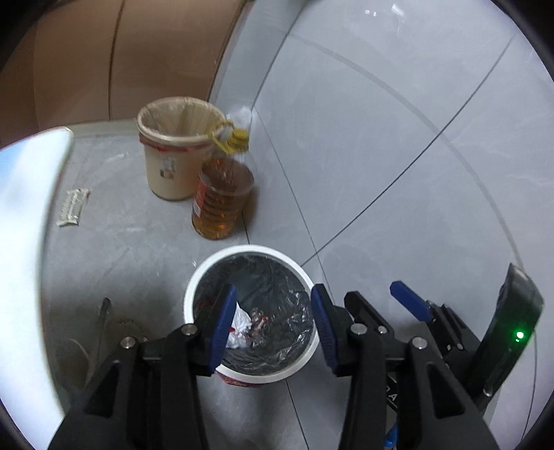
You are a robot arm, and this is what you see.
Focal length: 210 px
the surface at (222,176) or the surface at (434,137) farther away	The surface at (222,176)
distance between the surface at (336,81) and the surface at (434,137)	9 in
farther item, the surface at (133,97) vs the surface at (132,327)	The surface at (133,97)
